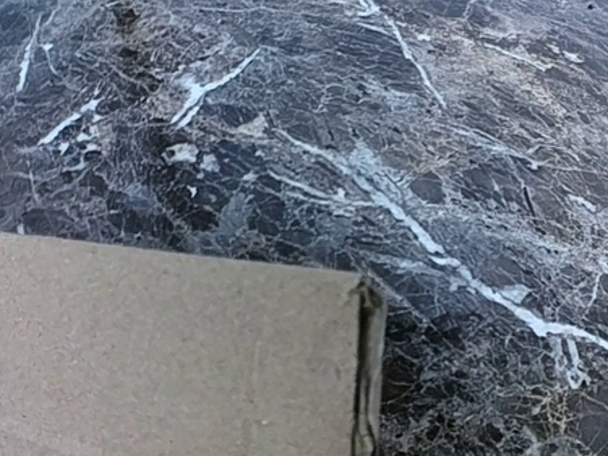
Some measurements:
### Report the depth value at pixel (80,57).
24.3 cm.

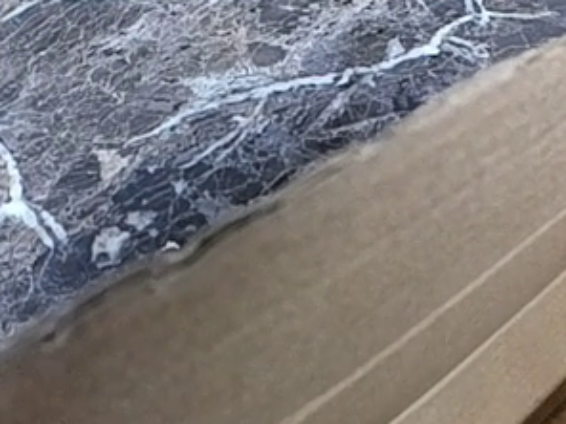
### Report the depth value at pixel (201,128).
26.1 cm.

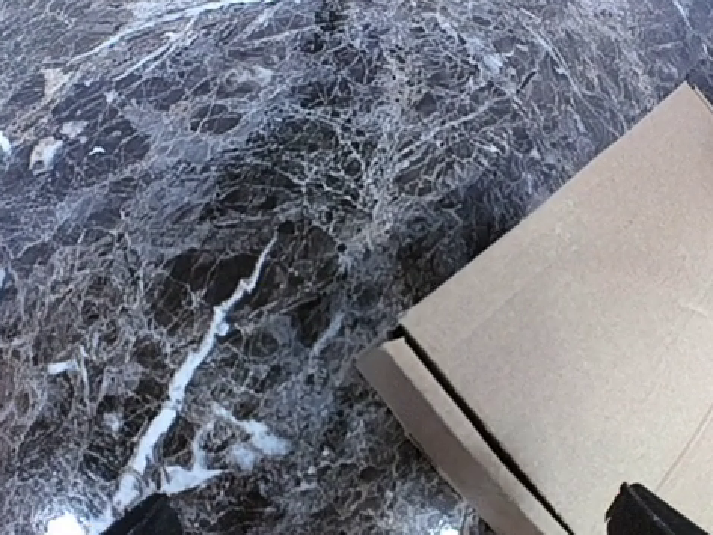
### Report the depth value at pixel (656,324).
14.0 cm.

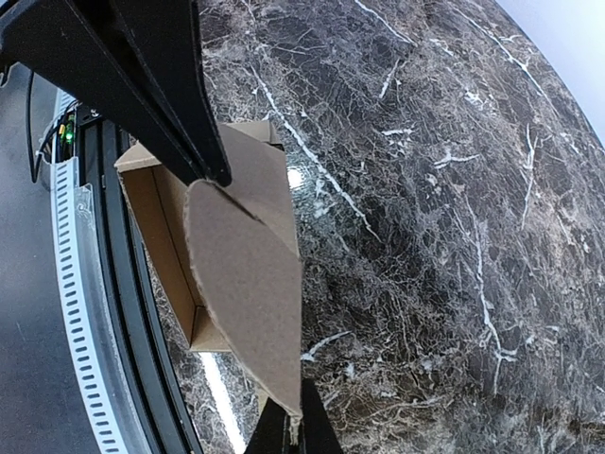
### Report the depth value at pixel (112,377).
28.7 cm.

